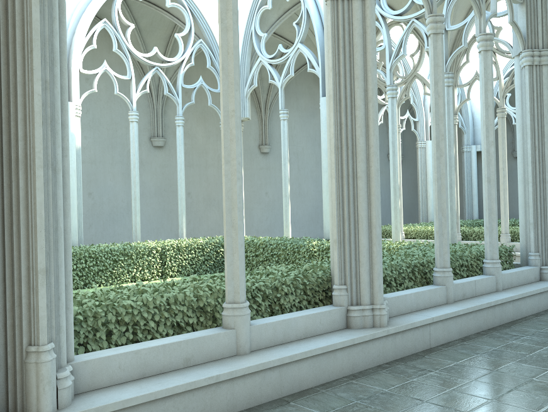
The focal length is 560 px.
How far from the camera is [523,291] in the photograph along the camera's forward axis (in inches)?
309

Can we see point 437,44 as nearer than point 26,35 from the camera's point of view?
No

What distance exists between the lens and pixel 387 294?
6.51 m

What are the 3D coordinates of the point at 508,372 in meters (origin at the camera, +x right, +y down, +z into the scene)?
(2.24, 1.59, 5.29)

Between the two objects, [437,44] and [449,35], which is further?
[449,35]

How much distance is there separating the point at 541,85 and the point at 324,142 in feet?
15.5

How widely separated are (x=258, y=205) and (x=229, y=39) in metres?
16.5

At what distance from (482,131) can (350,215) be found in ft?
10.9

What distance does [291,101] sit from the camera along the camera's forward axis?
22.7 m

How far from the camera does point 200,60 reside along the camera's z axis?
1984cm

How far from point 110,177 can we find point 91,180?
24.2 inches

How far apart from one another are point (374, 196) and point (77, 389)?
337 cm

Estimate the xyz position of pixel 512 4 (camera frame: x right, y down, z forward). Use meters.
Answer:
(3.75, -3.17, 8.65)

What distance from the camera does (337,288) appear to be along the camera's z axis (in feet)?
19.1

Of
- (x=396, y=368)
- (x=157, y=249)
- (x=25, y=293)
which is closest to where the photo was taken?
(x=25, y=293)

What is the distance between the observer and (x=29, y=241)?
3.59 meters

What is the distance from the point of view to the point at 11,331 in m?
3.63

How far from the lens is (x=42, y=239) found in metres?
3.60

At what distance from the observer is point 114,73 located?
43.7ft

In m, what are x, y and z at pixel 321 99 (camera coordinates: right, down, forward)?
(1.07, -2.36, 12.39)

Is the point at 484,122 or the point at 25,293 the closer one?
the point at 25,293

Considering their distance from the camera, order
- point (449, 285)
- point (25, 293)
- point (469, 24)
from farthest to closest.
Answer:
point (469, 24) → point (449, 285) → point (25, 293)

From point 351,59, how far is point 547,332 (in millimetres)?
4139
